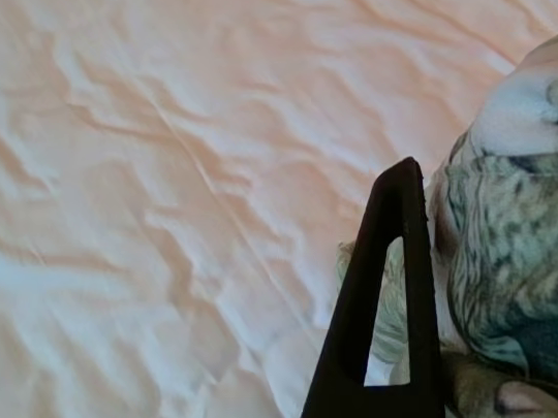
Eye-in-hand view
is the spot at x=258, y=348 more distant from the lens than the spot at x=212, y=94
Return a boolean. false
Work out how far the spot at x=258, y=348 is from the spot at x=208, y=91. Around 22.3 cm, point to point.
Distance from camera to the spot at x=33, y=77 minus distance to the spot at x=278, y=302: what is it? Looks like 8.1 cm.
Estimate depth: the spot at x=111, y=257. About 53.7 cm from the camera.
